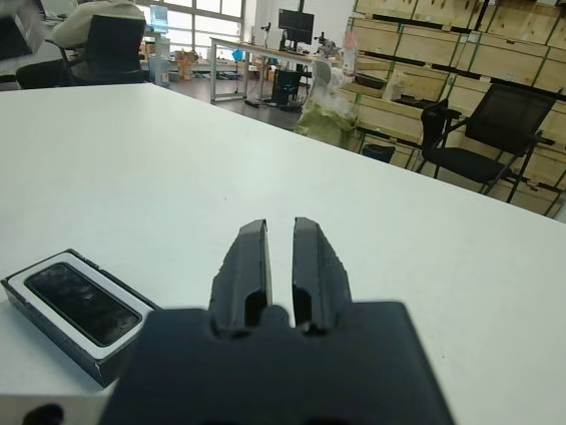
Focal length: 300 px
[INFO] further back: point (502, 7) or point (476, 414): Point (502, 7).
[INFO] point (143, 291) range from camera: 9.0 inches.
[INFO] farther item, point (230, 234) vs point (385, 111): Point (385, 111).
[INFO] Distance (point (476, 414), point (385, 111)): 110.1 inches.
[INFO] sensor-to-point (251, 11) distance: 195.9 inches.
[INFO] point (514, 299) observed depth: 11.6 inches.
